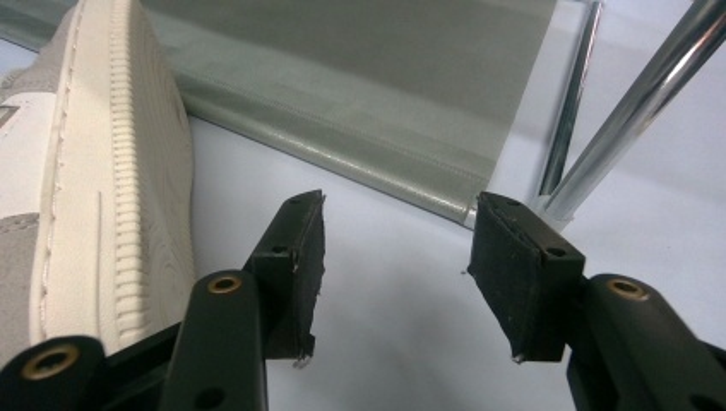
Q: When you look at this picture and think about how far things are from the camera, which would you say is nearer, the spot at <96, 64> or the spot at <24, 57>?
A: spot at <96, 64>
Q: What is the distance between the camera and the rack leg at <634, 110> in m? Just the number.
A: 0.102
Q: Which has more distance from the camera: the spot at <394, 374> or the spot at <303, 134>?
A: spot at <303, 134>
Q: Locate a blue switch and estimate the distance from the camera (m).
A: Not in frame.
